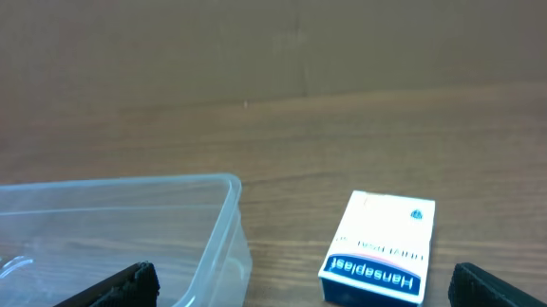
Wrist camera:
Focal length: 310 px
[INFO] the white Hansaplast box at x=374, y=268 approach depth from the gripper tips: 11.6 centimetres
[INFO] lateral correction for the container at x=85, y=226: left
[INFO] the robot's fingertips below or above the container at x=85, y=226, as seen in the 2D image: below
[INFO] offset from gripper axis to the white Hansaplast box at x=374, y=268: right: 5.9 centimetres, then down: 10.2 centimetres
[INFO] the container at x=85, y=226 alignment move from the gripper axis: left: 23.3 centimetres, then down: 12.5 centimetres
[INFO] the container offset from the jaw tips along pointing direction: 20.1 centimetres
